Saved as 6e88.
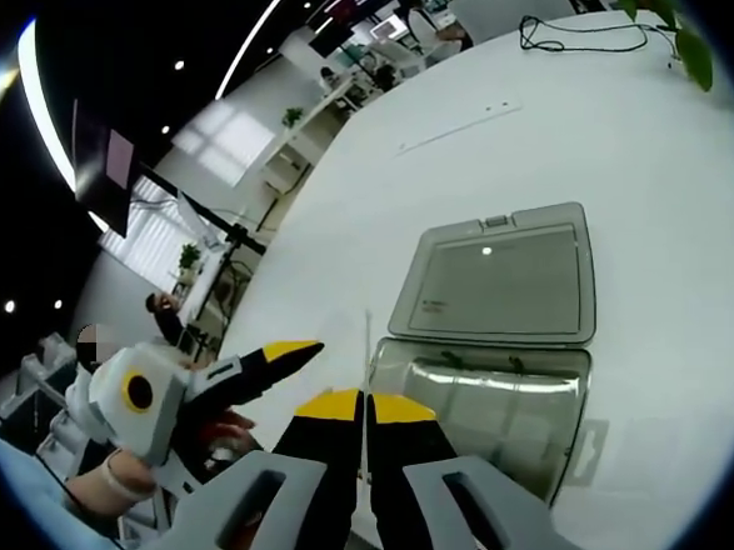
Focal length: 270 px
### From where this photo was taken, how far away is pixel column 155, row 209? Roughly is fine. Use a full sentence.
Pixel column 155, row 209 is at a depth of 3.4 m.

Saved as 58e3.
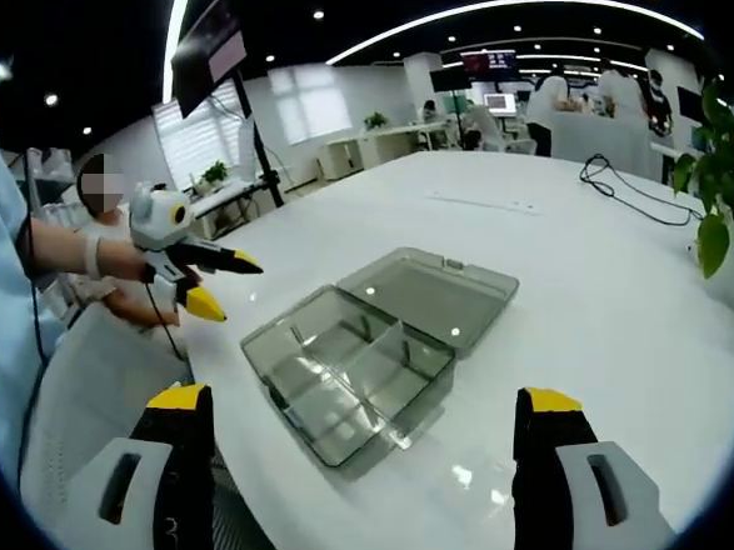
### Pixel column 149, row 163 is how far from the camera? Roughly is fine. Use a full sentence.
The distance between the lens and pixel column 149, row 163 is 3.1 m.

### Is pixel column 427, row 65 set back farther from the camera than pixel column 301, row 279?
Yep

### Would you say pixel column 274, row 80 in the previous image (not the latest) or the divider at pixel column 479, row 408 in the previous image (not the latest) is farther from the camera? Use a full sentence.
Ranking pixel column 274, row 80 in the previous image (not the latest) and the divider at pixel column 479, row 408 in the previous image (not the latest) by depth, the farther comes out as pixel column 274, row 80 in the previous image (not the latest).

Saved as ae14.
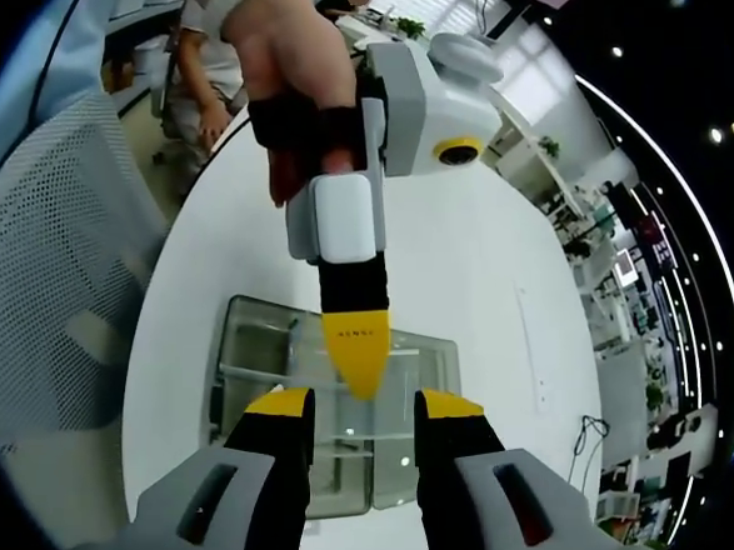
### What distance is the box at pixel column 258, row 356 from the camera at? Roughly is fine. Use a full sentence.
The estimated depth of the box at pixel column 258, row 356 from the camera is 0.2 m.

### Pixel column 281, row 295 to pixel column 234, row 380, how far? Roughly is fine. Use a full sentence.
The actual distance between pixel column 281, row 295 and pixel column 234, row 380 is close to 0.1 m.

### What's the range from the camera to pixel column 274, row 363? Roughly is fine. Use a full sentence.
Along the camera's viewing axis, pixel column 274, row 363 is 0.2 m out.

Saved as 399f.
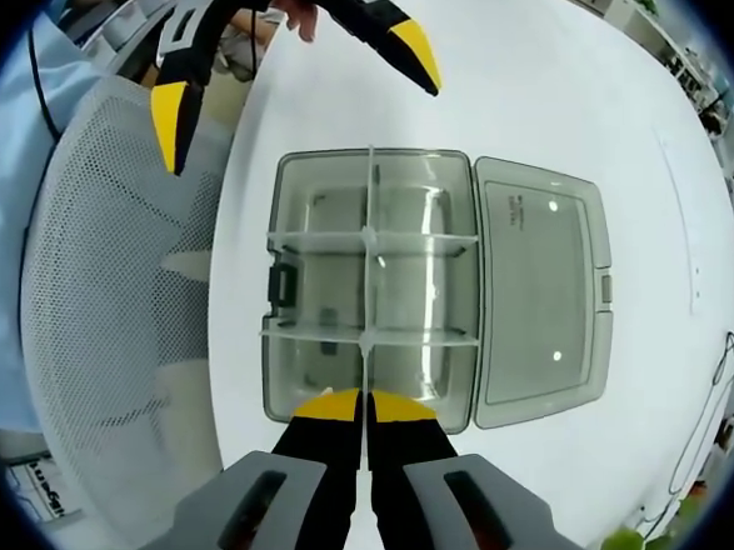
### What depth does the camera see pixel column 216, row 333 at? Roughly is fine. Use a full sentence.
Measured from the camera, pixel column 216, row 333 is 0.2 m away.

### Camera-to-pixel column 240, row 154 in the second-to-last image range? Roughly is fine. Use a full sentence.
The image puts pixel column 240, row 154 in the second-to-last image at a depth of 0.3 m.

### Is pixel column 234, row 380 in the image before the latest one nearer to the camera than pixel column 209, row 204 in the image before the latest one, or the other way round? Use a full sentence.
Of pixel column 209, row 204 in the image before the latest one and pixel column 234, row 380 in the image before the latest one, the lower depth value goes to pixel column 234, row 380 in the image before the latest one.

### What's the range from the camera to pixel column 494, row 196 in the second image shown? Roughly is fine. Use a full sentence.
The depth of pixel column 494, row 196 in the second image shown is 0.5 m.

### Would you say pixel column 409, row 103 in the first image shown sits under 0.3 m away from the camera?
Nope

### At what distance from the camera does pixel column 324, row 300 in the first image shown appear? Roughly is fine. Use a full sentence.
The distance from the camera to pixel column 324, row 300 in the first image shown comes out to 0.4 m.

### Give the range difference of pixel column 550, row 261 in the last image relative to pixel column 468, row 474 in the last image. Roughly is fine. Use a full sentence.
Along the optical axis, pixel column 550, row 261 in the last image lies beyond pixel column 468, row 474 in the last image by 0.1 m.

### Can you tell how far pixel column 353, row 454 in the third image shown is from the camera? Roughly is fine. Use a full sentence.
Pixel column 353, row 454 in the third image shown has a depth from the camera of 0.2 m.

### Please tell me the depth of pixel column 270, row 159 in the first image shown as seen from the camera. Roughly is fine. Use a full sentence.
The scene depth at pixel column 270, row 159 in the first image shown is 4.0 m.

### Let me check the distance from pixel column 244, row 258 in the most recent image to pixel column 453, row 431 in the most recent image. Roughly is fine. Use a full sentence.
The real-world distance between pixel column 244, row 258 in the most recent image and pixel column 453, row 431 in the most recent image is approximately 0.2 m.

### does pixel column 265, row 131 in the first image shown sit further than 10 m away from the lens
Nope

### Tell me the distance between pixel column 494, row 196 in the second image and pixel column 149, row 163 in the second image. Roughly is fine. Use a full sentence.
The segment joining pixel column 494, row 196 in the second image and pixel column 149, row 163 in the second image has a length of 5.1 m.

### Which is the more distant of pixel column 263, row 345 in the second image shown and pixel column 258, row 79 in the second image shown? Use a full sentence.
Between pixel column 263, row 345 in the second image shown and pixel column 258, row 79 in the second image shown, the greater distance from the camera belongs to pixel column 258, row 79 in the second image shown.

